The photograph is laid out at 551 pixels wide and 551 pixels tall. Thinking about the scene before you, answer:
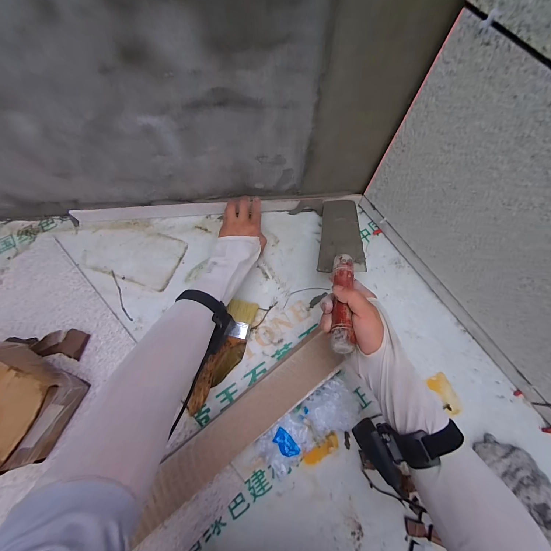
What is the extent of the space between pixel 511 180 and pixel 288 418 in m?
0.442

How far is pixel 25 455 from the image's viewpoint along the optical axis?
369 millimetres

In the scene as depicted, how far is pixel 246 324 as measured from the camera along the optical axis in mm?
475

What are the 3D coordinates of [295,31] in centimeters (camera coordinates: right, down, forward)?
(2.7, -31.6, 34.1)

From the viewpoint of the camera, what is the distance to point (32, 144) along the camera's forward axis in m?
0.422

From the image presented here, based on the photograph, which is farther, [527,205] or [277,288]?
[277,288]

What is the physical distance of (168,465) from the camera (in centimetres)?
38.8

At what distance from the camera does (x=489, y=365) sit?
46.5 cm

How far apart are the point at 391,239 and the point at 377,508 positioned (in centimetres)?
46.7

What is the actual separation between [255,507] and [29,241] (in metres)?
0.690

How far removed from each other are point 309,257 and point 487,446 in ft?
1.421

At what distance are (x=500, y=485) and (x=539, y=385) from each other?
0.821 ft

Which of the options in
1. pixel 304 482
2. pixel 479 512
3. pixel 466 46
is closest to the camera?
pixel 479 512

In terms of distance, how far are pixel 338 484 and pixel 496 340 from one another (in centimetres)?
35.7

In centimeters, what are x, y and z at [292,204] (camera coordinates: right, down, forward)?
(3.7, -15.1, 55.6)

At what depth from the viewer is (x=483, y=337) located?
0.464m

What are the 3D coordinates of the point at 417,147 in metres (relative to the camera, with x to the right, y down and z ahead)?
(0.213, -0.190, 0.386)

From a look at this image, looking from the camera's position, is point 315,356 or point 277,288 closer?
point 315,356

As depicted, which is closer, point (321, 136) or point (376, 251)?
point (321, 136)

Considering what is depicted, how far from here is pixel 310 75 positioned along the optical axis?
380 mm

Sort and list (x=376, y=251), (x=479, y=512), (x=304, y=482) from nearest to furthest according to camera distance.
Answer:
(x=479, y=512)
(x=304, y=482)
(x=376, y=251)

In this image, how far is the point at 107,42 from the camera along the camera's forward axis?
11.05 inches

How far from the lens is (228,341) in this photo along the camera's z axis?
18.41 inches
